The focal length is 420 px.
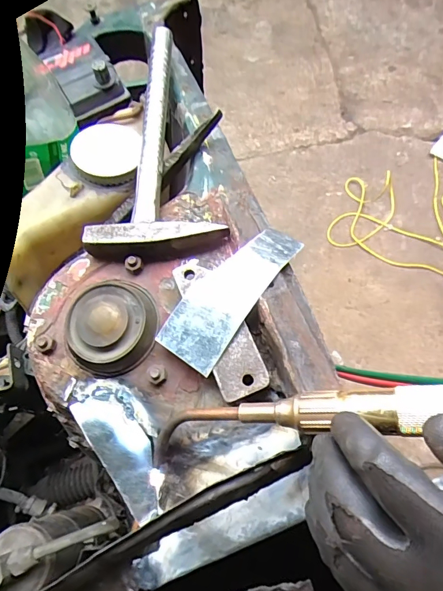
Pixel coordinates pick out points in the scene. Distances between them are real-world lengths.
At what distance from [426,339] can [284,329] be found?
1.16m

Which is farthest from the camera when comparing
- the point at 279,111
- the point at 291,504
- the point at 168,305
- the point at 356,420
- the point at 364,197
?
the point at 279,111

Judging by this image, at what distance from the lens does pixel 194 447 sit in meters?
0.32

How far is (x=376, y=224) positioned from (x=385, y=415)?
53.79 inches

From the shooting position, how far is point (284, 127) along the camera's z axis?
1.63 meters

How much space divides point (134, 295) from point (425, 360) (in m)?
1.17

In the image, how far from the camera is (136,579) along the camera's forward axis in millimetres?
296

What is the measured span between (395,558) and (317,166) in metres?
1.55

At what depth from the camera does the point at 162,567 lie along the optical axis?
0.990 ft

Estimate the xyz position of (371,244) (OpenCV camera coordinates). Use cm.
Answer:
(51.7, -17.4, 143.6)

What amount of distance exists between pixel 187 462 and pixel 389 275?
124.4 centimetres

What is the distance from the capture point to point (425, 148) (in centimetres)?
164.6

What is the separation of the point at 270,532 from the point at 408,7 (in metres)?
2.39

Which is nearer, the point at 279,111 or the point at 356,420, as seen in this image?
the point at 356,420

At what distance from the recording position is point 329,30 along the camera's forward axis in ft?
5.99

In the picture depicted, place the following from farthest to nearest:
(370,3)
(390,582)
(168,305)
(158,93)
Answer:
(370,3) → (158,93) → (168,305) → (390,582)

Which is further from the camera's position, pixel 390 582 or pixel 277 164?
pixel 277 164

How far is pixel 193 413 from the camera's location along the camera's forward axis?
11.58 inches

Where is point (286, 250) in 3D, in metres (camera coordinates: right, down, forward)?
(0.054, -0.037, 0.346)

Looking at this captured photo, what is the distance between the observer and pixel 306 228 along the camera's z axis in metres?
1.48

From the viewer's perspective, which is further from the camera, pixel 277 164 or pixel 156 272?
pixel 277 164

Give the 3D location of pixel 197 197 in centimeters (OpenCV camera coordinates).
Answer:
(-2.2, -8.9, 37.8)

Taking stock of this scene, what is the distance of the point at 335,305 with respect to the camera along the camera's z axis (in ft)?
4.44
